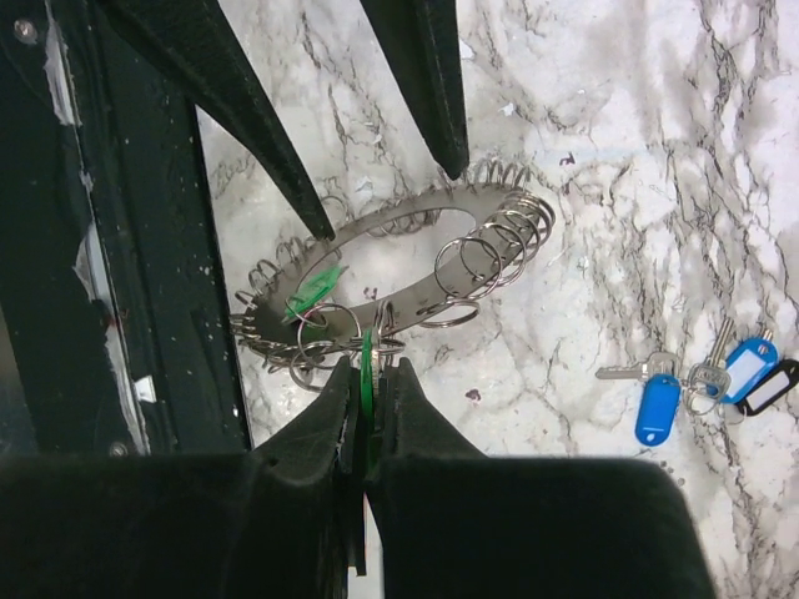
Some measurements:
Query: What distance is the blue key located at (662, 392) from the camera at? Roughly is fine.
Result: Approximately 31 cm
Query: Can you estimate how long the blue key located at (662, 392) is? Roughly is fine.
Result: Approximately 5 cm
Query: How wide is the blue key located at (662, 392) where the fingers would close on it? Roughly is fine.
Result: Approximately 2 cm
